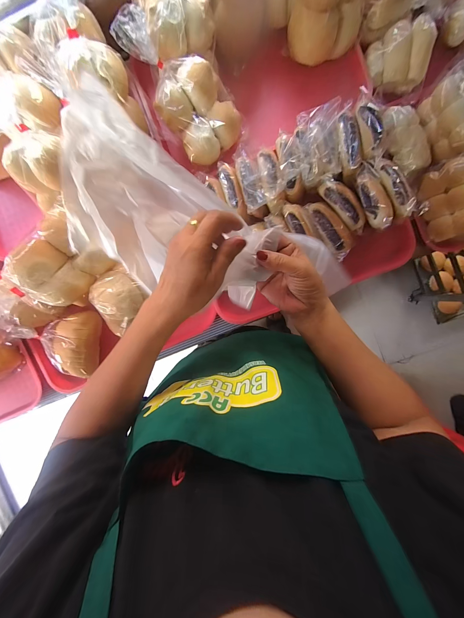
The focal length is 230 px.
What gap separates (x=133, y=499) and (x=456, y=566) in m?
0.214

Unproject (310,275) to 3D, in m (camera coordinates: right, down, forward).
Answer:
(0.096, -0.041, 0.284)

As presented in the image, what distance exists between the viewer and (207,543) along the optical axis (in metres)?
0.156

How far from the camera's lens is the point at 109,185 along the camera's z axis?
0.301 m

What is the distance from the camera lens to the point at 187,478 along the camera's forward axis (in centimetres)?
19.1

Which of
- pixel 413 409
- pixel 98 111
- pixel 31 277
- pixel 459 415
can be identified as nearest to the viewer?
pixel 98 111

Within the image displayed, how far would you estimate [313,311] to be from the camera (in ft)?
0.988

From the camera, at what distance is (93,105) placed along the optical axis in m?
0.230

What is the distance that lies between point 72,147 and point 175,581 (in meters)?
0.416

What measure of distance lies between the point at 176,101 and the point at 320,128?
0.798 ft

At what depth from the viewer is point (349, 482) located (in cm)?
17.4

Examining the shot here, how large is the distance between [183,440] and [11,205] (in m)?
0.635

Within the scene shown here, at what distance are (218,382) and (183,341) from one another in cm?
22.8

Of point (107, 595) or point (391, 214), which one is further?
point (391, 214)

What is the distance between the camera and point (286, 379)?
0.882 ft

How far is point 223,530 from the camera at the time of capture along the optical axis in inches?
6.32

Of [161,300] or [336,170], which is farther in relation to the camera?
[336,170]

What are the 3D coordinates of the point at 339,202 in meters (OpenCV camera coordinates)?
(0.190, -0.187, 0.409)

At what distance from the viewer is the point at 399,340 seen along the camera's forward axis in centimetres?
116.0

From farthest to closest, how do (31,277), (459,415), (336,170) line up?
1. (459,415)
2. (336,170)
3. (31,277)

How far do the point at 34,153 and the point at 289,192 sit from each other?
423mm

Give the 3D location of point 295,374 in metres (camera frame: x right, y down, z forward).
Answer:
(0.077, 0.079, 0.281)

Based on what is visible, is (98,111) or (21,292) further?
(21,292)
